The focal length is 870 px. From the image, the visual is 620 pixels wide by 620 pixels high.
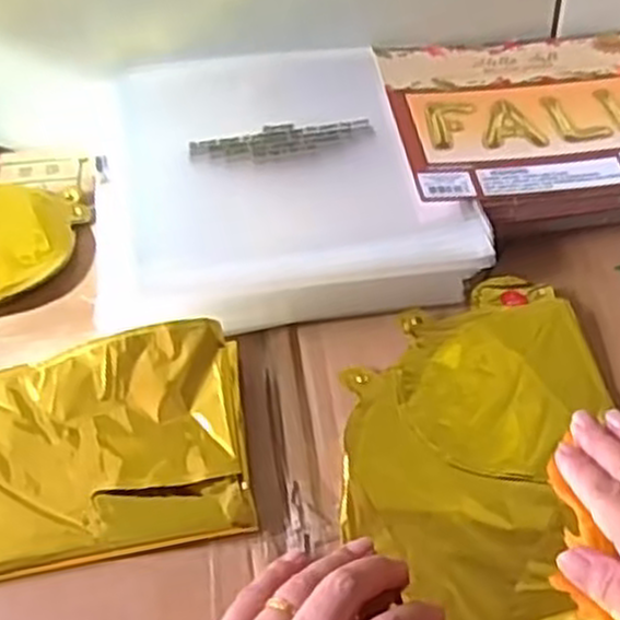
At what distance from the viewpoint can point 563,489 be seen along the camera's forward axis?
16.58 inches

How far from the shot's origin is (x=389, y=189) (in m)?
0.541

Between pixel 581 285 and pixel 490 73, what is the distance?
18.2 centimetres

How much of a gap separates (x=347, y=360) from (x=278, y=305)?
1.97 inches

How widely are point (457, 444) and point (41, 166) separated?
36.2 cm

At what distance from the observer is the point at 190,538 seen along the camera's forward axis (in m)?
0.418

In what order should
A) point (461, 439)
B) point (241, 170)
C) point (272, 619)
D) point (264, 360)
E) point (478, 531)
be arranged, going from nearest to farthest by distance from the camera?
point (272, 619), point (478, 531), point (461, 439), point (264, 360), point (241, 170)

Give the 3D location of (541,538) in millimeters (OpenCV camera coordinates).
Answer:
(111, 110, 402)

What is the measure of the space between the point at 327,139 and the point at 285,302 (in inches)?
5.38

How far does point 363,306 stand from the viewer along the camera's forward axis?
51.4cm

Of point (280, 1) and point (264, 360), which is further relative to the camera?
point (280, 1)

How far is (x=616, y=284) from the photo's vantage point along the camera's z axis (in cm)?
52.0

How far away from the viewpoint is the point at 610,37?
0.640 meters

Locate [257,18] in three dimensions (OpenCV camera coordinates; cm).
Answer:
(-3.3, -19.1, 61.1)

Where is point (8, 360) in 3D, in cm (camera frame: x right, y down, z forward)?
(-16.9, 3.0, 51.1)

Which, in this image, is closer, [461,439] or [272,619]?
[272,619]

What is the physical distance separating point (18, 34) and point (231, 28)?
13.6 cm

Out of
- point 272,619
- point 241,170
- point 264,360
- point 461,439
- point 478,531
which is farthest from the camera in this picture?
point 241,170

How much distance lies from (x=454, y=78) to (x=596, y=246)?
0.524ft

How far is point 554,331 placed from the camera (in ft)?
1.589

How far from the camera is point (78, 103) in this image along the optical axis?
64.3 cm

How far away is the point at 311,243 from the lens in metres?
0.522

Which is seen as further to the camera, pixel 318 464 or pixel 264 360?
pixel 264 360
